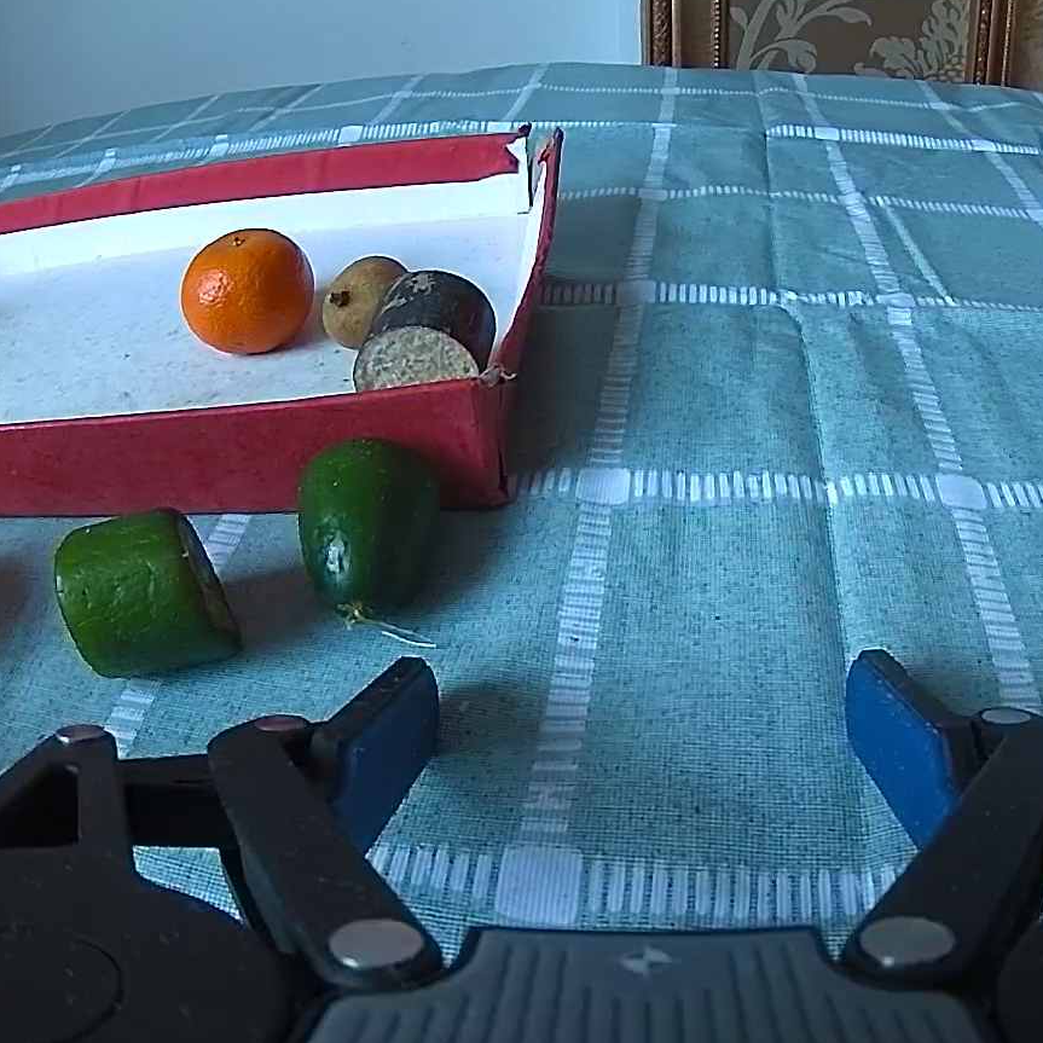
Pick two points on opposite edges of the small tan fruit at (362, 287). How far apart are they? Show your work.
Real size ≈ 2.9 cm
Opposite edges: (331, 338), (381, 257)
Apparent size = √((381 - 331)² + (338 - 257)²) = 95 px
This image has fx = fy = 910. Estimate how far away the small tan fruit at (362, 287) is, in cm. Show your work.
Depth = focal length × real size / apparent size = 910 × 2.9 / 95 = 27.8 cm
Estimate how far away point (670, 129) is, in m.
0.473
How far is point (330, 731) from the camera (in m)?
0.101
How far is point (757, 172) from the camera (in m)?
0.410
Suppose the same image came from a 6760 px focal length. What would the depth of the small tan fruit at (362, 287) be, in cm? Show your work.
Depth = focal length × real size / apparent size = 6760 × 2.9 / 95 = 206.4 cm
